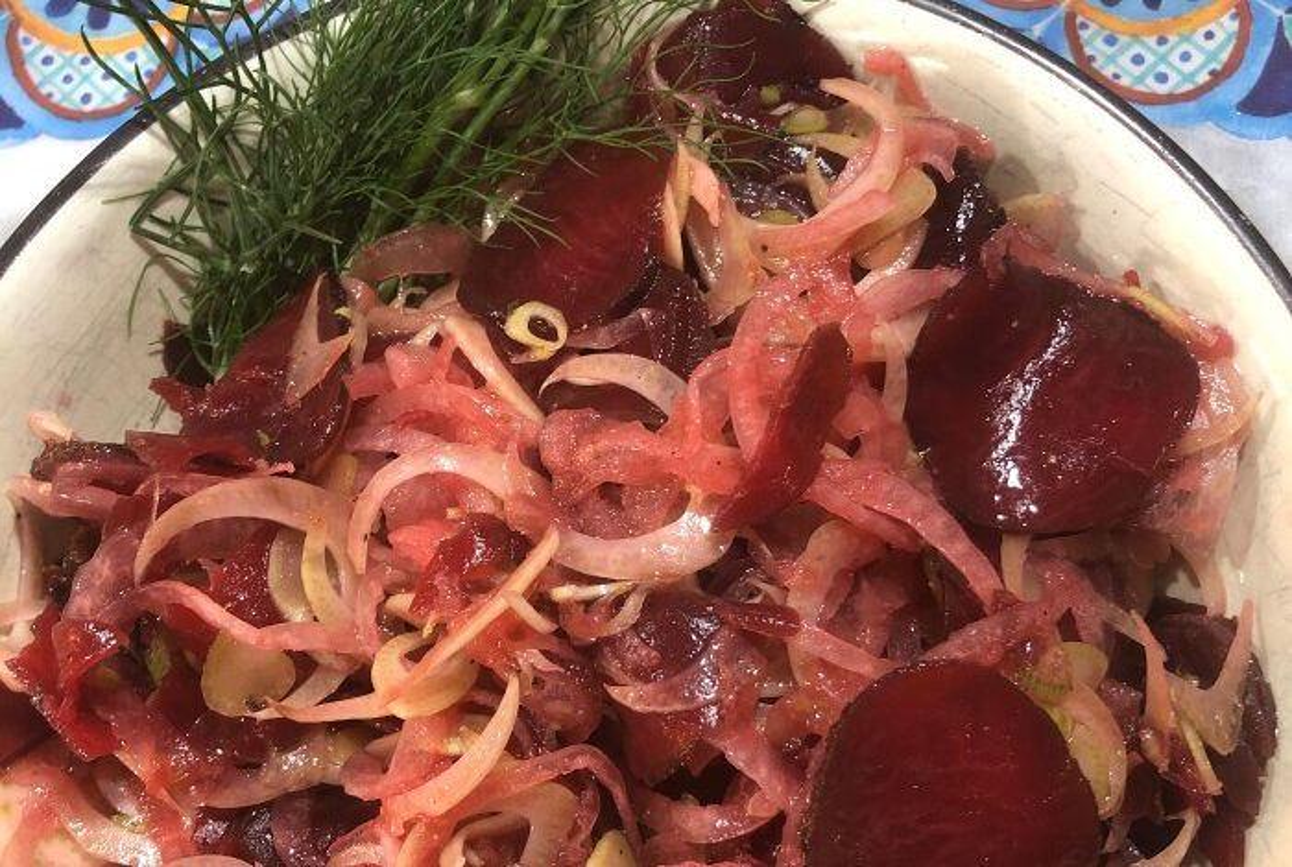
distance camera the sliced red beet at (x=1043, y=403)
Reply in plain English. Answer: I'd estimate 34.0 cm.
From the camera, how far is the sliced onion at (x=229, y=622)? Reply in plain English. Answer: The camera is 33.3 cm from the sliced onion at (x=229, y=622).
How far back from the lens is the spot at (x=272, y=207)? Reply in plain English. Answer: Somewhere near 37.4 cm.
Tell me how far into the scene the spot at (x=1100, y=700) sits, measured from the camera. Reply in plain English. Answer: It's 33.4 cm away.
Guess how far the spot at (x=1143, y=377) is from the lens. Reply in plain English. Answer: Estimated at 34.1 cm.
Work out how far the spot at (x=416, y=299) is from the camera's viewpoint. Reply in plain English. Answer: It's about 38.4 cm away.
how far apart the sliced red beet at (x=1043, y=403) and the sliced onion at (x=229, y=622)
Reply in plain English. Answer: approx 15.6 cm
If you measured straight from the spot at (x=416, y=299) to the spot at (x=1100, y=700) with a ruler, what would you get? Reply in plain English. Answer: I'd say 16.1 cm.
